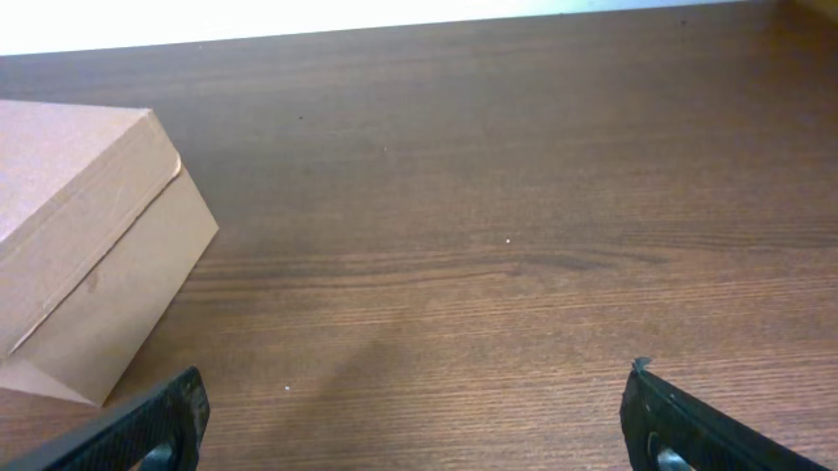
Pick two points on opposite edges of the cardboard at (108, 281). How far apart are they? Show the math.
True size ≈ 15.5 cm
Opposite edges: (108, 109), (108, 394)
Size in pixels = 394 - 109 = 285 px
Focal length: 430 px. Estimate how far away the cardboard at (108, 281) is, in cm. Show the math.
Distance = focal length * true size / size in pixels = 430 * 15.5 / 285 = 23.4 cm
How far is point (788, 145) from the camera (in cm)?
35.3
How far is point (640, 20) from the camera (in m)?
0.542
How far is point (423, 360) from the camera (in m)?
0.236
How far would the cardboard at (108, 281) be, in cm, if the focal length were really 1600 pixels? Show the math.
Distance = focal length * true size / size in pixels = 1600 * 15.5 / 285 = 87.0 cm
